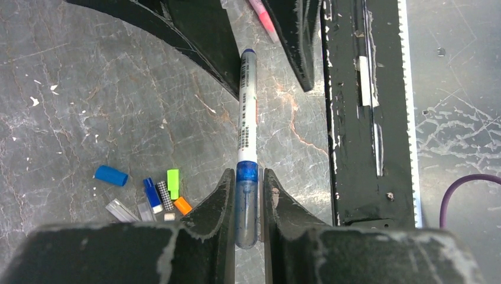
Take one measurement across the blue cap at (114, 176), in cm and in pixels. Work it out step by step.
Physical span ≈ 3.4 cm
Opposite edges: (96, 170), (126, 180)
Span in pixels = √((126 - 96)² + (180 - 170)²) = 32 px
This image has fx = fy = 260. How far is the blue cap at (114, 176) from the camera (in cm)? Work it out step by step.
Depth = focal length × physical span / span in pixels = 260 × 3.4 / 32 = 27.6 cm
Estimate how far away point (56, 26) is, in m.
0.293
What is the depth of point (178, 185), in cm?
30.5
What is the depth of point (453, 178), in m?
0.368
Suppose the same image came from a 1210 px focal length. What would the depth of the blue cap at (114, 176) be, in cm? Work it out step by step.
Depth = focal length × physical span / span in pixels = 1210 × 3.4 / 32 = 128.6 cm
